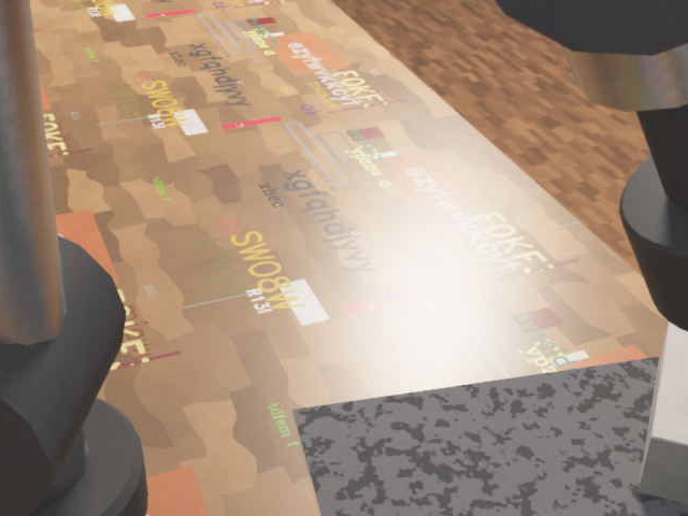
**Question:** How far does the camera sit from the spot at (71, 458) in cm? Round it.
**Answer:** 47cm

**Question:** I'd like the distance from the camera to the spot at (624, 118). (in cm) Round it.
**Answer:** 275cm

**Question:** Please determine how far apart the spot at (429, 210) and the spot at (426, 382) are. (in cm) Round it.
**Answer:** 20cm

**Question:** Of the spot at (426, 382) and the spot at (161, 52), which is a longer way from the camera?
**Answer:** The spot at (161, 52)

